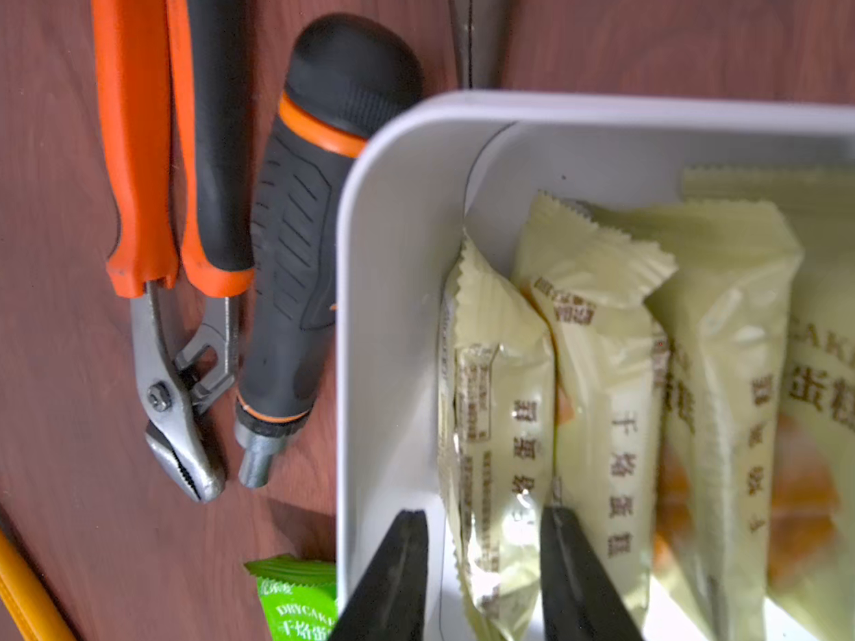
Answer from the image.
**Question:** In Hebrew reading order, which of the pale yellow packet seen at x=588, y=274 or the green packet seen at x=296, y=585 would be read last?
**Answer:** The green packet.

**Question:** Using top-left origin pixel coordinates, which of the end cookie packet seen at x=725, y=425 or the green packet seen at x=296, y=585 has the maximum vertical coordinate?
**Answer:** The green packet.

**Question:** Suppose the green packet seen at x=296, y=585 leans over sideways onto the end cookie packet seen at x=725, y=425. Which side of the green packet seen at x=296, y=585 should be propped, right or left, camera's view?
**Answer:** Right.

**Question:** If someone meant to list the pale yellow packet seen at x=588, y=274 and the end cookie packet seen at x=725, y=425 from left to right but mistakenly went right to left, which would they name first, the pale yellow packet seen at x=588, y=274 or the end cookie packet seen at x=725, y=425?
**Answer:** The end cookie packet.

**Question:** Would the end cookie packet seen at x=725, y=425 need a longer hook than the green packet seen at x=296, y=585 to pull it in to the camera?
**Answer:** No.

